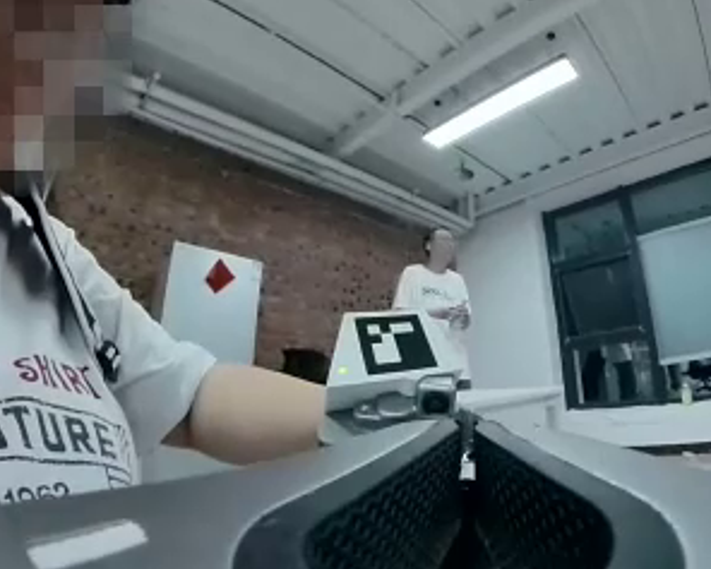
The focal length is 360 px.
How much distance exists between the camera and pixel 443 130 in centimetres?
250.6

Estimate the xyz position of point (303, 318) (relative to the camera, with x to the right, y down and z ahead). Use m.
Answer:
(-0.463, 0.300, 3.368)

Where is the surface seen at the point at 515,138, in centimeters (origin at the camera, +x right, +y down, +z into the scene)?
(142.1, -135.6, 292.7)

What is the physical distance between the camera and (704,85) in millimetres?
1728

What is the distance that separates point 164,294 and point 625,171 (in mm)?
3994

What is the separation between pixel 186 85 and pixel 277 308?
6.511 feet

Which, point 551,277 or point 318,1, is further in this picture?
point 551,277

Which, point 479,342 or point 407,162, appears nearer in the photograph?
point 407,162

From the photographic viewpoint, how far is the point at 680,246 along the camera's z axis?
2.475m

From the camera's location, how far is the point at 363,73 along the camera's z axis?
2457 millimetres

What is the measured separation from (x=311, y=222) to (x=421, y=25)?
205.8cm

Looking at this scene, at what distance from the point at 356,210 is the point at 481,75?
195.8 cm

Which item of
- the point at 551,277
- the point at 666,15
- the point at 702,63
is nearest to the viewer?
the point at 666,15

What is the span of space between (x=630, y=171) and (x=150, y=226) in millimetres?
4344

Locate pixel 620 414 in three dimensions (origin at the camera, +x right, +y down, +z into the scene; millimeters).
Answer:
(2362, 1307, 2713)

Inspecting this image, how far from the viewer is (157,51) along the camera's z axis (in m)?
2.377

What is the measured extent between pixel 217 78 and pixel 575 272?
3.855 metres

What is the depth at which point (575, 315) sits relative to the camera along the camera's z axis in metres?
3.353

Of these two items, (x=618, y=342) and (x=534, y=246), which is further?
(x=534, y=246)

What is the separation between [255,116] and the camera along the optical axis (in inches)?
121.03

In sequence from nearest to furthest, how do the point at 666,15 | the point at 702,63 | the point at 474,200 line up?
the point at 666,15 → the point at 702,63 → the point at 474,200

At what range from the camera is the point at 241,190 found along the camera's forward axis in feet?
10.526

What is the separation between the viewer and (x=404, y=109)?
256.1 centimetres
